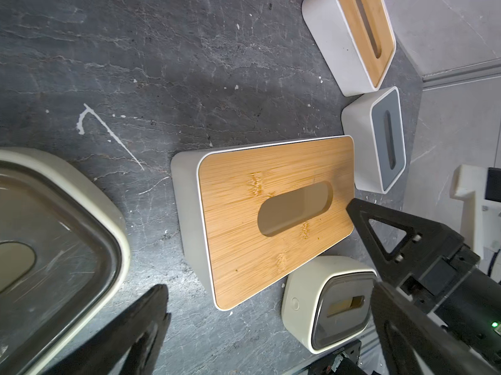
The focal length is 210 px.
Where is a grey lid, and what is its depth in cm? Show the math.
Pixel: (47, 255)
Edges: (46, 178), (46, 350)
Apparent size = 350 - 178 = 172 px
Actual size ≈ 10.2 cm
Distance from the camera = focal length * actual size / apparent size = 210 * 10.2 / 172 = 12.5 cm
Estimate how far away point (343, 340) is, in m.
0.360
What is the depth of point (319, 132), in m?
0.378
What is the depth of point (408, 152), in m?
0.641
